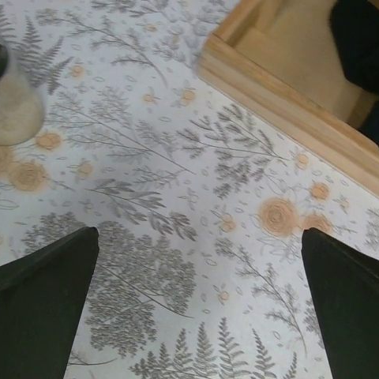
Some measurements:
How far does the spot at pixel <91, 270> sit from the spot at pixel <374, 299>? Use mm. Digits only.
109
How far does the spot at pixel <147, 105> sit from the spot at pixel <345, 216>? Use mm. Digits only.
233
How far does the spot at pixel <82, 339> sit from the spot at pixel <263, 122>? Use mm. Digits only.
270
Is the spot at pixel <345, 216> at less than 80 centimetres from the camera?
yes
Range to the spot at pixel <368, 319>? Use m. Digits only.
0.088
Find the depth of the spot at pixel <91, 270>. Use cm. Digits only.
14.7
